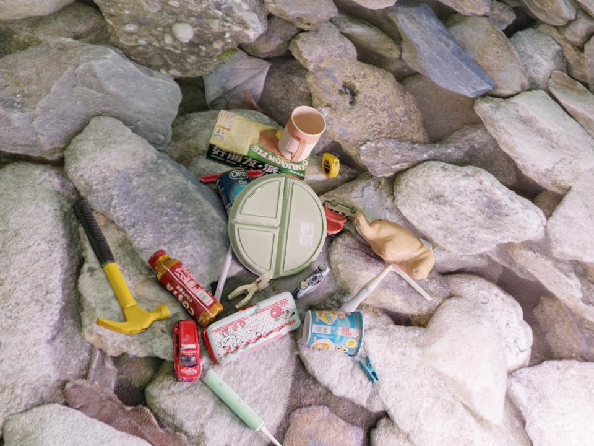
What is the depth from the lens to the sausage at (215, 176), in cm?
131.4
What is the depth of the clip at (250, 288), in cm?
118.5
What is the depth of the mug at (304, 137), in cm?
129.9
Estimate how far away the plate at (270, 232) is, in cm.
122.5
